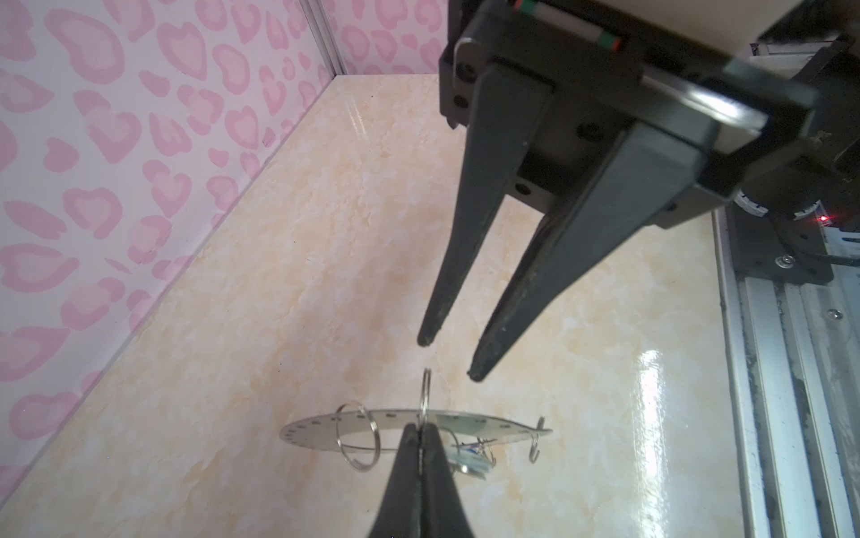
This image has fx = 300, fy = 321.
> Estimate the camera's range to the hook at (533, 453).
274 millimetres
> Relative to the gripper, how far over to the left or right is the hook at (533, 453)?
right by 103 millimetres
> on the wrist cam picture how far up or down is the hook at (533, 453) from where the fingers aim
down by 176 millimetres
